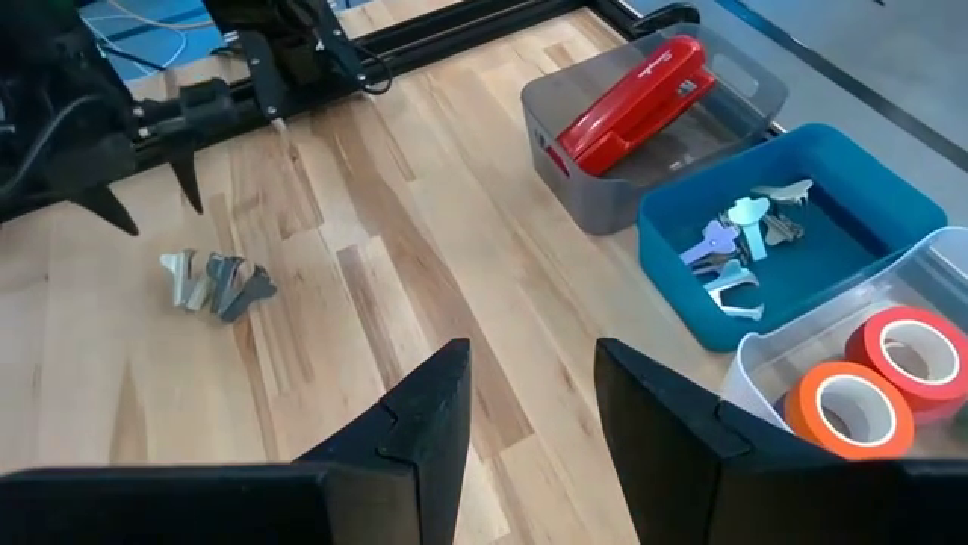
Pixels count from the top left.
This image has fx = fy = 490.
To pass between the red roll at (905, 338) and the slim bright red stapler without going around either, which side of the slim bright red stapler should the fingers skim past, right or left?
right
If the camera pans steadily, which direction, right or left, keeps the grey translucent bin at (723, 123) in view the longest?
right
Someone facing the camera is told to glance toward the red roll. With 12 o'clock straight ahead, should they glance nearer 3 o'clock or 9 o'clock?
9 o'clock
